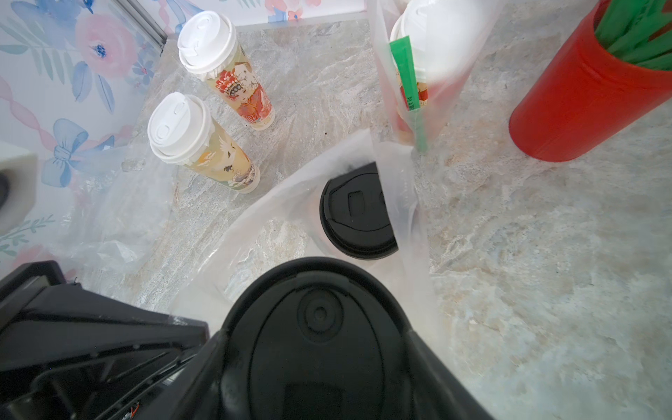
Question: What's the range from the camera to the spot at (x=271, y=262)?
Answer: Roughly 0.410 metres.

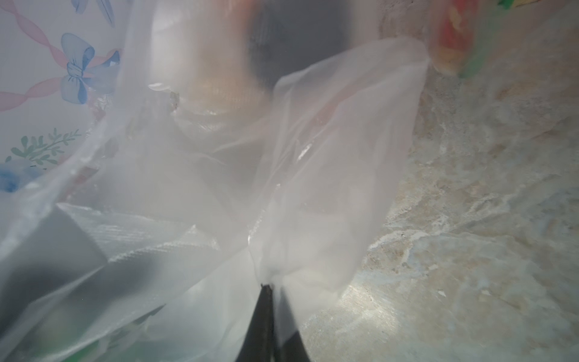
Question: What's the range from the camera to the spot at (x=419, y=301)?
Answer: Roughly 0.266 metres.

